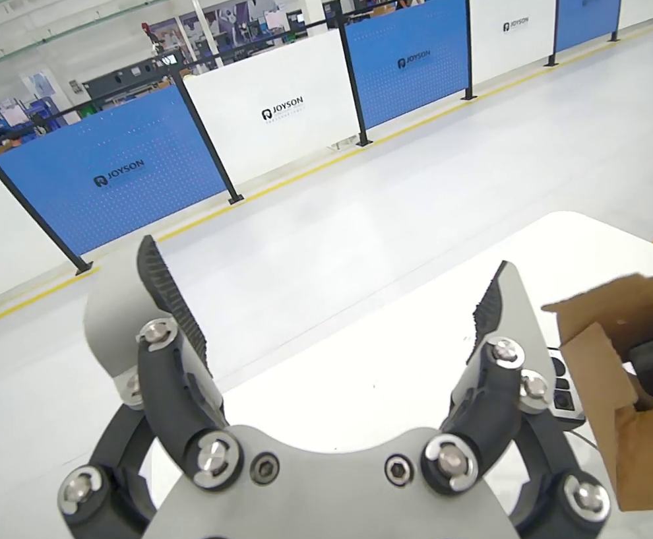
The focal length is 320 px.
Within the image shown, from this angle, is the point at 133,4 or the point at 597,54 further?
the point at 133,4

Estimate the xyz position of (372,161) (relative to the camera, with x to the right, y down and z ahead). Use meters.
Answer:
(0.422, -0.985, 2.836)

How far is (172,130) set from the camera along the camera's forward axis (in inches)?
96.18

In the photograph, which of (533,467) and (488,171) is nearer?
(533,467)

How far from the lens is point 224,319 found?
179.6cm

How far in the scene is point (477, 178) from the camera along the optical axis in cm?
217.2

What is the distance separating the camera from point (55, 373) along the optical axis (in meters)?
1.84

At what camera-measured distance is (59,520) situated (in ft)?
3.92

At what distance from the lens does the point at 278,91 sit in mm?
2616

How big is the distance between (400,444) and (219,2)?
665.7 centimetres

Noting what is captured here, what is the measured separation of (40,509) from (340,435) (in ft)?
5.26

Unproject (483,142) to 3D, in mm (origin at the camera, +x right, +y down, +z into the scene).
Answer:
(1325, -1073, 2558)

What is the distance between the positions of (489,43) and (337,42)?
1.83 meters

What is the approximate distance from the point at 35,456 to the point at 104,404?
1.222ft

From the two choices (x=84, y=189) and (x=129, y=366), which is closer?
(x=129, y=366)

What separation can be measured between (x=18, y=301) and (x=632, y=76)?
6.09 metres

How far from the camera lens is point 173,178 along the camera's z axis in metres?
2.64

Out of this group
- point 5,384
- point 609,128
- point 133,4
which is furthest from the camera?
point 133,4

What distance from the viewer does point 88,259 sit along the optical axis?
2683 mm

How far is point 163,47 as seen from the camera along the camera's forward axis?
4911 millimetres

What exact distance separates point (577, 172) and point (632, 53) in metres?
3.12

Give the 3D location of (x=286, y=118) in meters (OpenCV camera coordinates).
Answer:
(-0.361, -1.365, 2.767)

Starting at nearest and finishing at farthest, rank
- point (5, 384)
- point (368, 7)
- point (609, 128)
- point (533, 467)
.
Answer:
point (533, 467), point (5, 384), point (609, 128), point (368, 7)
